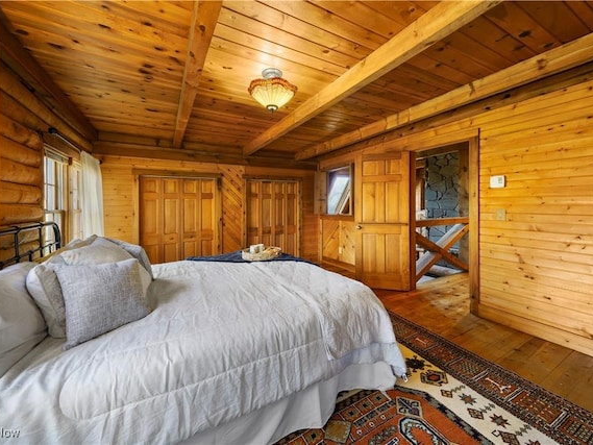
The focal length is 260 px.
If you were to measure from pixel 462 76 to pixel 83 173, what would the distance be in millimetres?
4275

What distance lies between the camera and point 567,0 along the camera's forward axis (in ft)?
5.20

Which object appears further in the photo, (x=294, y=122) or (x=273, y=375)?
(x=294, y=122)

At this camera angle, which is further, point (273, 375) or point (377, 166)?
point (377, 166)

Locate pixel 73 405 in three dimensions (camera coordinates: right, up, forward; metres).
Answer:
(-0.84, -0.69, 0.96)

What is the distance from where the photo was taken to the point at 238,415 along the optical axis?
1225mm

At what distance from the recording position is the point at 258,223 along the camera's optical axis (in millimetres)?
5218

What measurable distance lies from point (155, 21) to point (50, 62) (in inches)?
44.5

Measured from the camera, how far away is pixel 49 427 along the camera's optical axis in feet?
2.97

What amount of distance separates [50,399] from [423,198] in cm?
770

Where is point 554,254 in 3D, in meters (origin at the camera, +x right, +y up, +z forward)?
(2.44, -0.31, 2.43)

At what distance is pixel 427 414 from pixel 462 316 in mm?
1818

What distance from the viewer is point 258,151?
5.13 metres

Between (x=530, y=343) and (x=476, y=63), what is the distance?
2631 mm

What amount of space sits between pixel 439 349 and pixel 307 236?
12.1ft

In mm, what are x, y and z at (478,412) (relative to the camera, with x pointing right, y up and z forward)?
(1154, -1202, 1623)

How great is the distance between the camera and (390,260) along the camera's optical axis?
3940 millimetres

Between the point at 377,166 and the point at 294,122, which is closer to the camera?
the point at 294,122

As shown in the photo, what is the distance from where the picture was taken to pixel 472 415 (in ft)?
5.25

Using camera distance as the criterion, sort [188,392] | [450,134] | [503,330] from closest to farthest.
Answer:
[188,392]
[503,330]
[450,134]

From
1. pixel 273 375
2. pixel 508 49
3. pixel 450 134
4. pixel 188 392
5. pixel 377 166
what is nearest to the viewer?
pixel 188 392

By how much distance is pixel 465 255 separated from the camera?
536 centimetres

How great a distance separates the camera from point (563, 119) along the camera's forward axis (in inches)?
92.0
